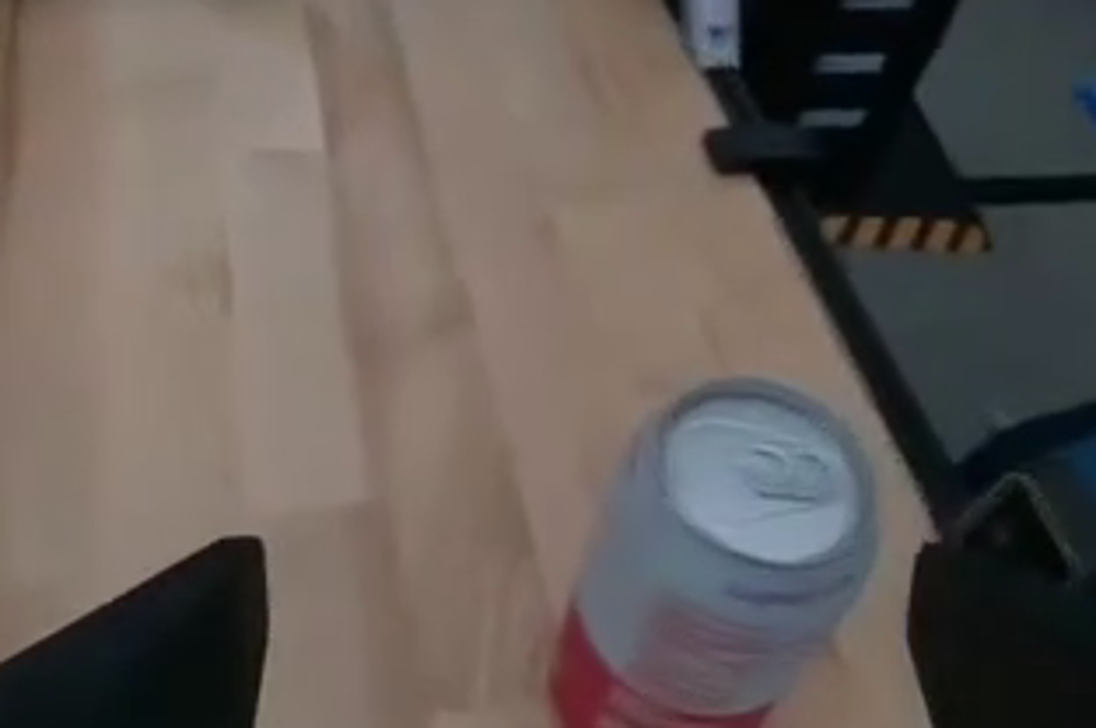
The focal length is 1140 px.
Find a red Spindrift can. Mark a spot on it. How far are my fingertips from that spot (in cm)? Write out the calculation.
Where the fingertips would meet: at (616, 608), depth ≈ 11.0 cm
Red Spindrift can: at (733, 554), depth ≈ 25.4 cm
Forward = object depth − fingertip depth = 25.4 − 11.0 = 14.4 cm
Right of the fingertips ≈ 4.0 cm
Down from the fingertips ≈ 1.3 cm
Total distance = √(forward² + right² + down²) = √(14.4² + 4.0² + 1.3²) = 15.0 cm
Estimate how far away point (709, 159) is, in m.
0.540
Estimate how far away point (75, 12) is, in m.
0.553
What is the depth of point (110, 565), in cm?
36.4
